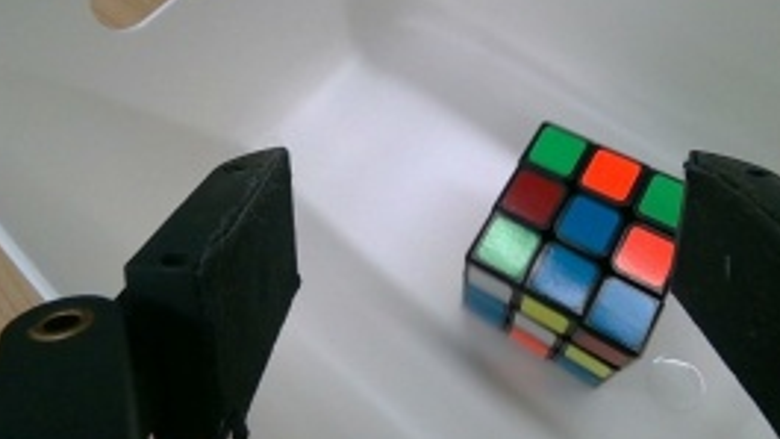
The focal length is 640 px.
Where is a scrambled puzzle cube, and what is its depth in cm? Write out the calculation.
Position in the image: (572, 251)
Opposite edges: (493, 211), (664, 297)
Size in the image = sqrt((664 - 493)^2 + (297 - 211)^2) = 191 px
Actual size: about 5.5 cm
Depth = focal length * actual size / size in the image = 640 * 5.5 / 191 = 18.4 cm
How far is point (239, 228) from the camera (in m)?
0.080
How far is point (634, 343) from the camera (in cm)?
17.5
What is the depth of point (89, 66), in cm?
20.6
